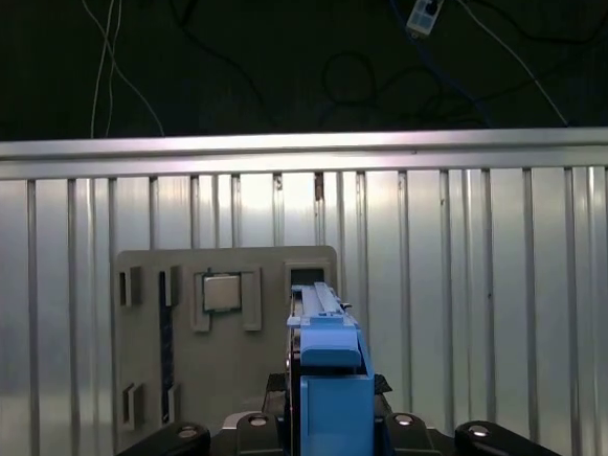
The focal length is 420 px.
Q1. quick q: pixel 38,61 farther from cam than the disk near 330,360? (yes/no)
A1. Yes.

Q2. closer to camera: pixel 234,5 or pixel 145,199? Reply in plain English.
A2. Of pixel 234,5 and pixel 145,199, the one in front from the camera's view is pixel 145,199.

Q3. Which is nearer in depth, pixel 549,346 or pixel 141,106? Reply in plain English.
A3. In the depth comparison of pixel 549,346 and pixel 141,106, the closer one is pixel 549,346.

